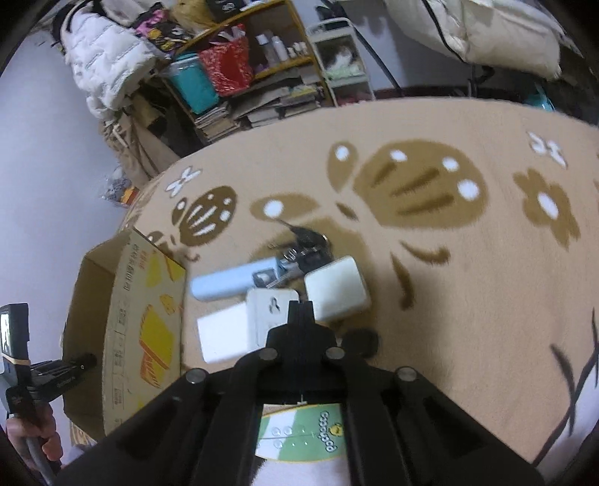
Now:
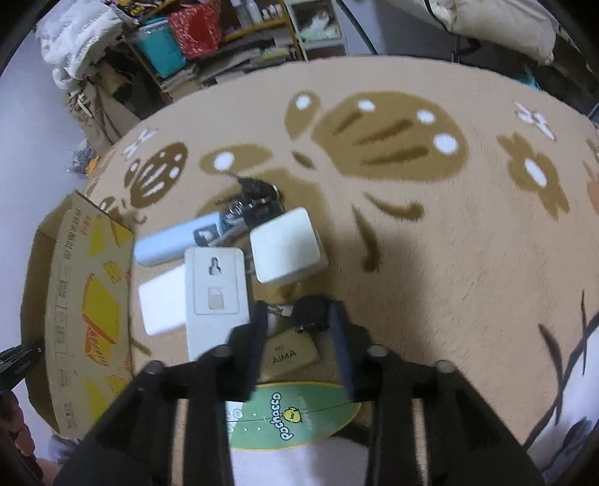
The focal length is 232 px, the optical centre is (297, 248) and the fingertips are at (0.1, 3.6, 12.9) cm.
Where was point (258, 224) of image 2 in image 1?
[311, 270]
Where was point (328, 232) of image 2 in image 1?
[371, 276]
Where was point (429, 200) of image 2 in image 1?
[454, 245]
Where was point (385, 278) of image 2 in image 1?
[418, 314]
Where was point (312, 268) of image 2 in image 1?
[358, 307]
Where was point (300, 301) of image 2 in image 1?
[347, 335]
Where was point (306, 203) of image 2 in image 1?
[352, 252]
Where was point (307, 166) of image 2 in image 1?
[350, 217]
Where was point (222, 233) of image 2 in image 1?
[279, 276]
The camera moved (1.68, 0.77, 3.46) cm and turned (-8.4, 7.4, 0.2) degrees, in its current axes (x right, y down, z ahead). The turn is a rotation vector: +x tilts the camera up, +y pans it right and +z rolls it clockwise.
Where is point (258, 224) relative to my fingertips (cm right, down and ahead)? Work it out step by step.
Same point in image 1: (311, 270)
Lens distortion: small
With the camera's turn undone = (311, 270) rotated by (8.4, -7.4, -0.2) degrees = (281, 236)
Shift in x = 281 - 258 = 23 px
Pixels from centre = 281 - 297 = -16 px
Depth = (focal length * move right - pixels from centre * move ahead) / shift = (232 * 1.68 - (-16) * 3.46) / 23 = (389.76 - (-55.36)) / 23 = 445.12 / 23 = 19.4 cm
Right of the camera = (x - centre x) * depth / focal length = (258 - 297) * 19.4 / 232 = -3.3 cm
Down from the camera = (y - centre y) * depth / focal length = (224 - 248) * 19.4 / 232 = -2.0 cm
Offset = (right, down, depth) - fingertips = (-3.3, -2.0, 19.4) - (0.1, 3.6, 12.9) = (-3.4, -5.6, 6.5) cm
Would closing now pinch that exact spot? no
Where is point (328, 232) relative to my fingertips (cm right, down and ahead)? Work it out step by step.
Same point in image 1: (371, 276)
Lens distortion: too large to triangulate
Depth ~ 18.3 cm
Right of the camera = (x - centre x) * depth / focal length = (328 - 297) * 18.3 / 232 = 2.4 cm
Down from the camera = (y - centre y) * depth / focal length = (232 - 248) * 18.3 / 232 = -1.3 cm
Offset = (right, down, depth) - fingertips = (2.4, -1.3, 18.3) - (0.1, 3.6, 12.9) = (2.3, -4.9, 5.4) cm
Would closing now pinch that exact spot? no
